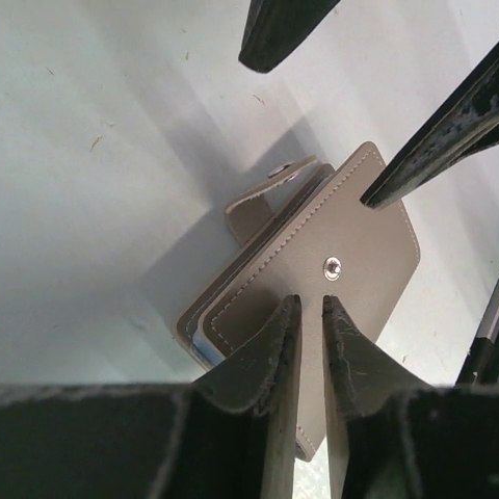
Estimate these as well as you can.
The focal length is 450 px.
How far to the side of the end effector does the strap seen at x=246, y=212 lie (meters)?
Approximately 0.024 m left.
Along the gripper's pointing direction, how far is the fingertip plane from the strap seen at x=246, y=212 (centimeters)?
3.9 cm from the fingertips.
